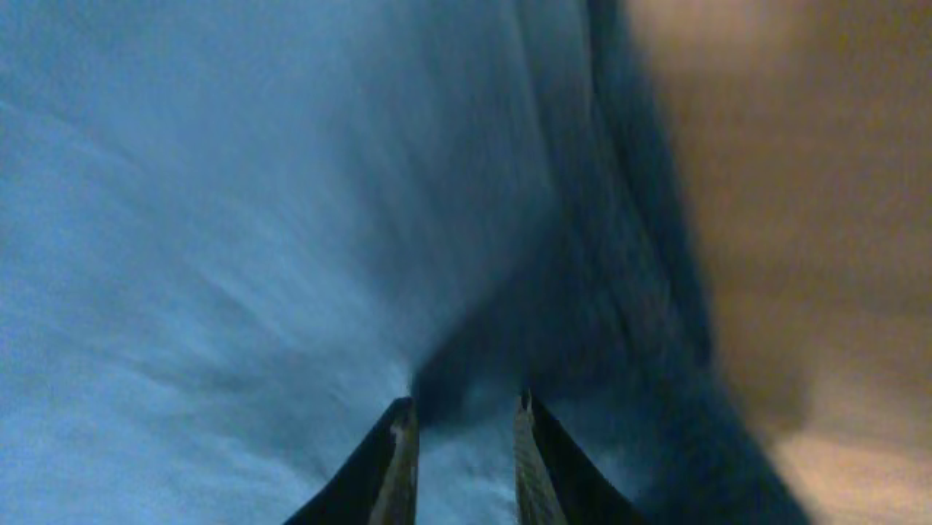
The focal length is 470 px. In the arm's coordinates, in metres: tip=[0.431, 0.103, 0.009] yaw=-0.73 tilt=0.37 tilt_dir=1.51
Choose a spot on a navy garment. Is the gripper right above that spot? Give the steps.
Navy garment: pixel (341, 209)
Going straight down, the gripper lands at: (477, 400)
Error right in the image ~ -0.034 m
Error up in the image ~ 0.044 m
Image right, in the arm's axes = (cos(yaw), sin(yaw)) = (cos(-0.73), sin(-0.73)) = (0.745, -0.667)
Image up, in the arm's axes = (-sin(yaw), cos(yaw)) = (0.667, 0.745)
Move = error right * image right + error up * image up = -0.034 * (0.745, -0.667) + 0.044 * (0.667, 0.745) = (0.004, 0.055) m
New position = tip + move = (0.431, 0.103) + (0.004, 0.055) = (0.435, 0.158) m
Distance to move = sqrt(0.004**2 + 0.055**2) = 0.055 m
Lined up (within 0.02 m)? 0.055 >= 0.02, so no
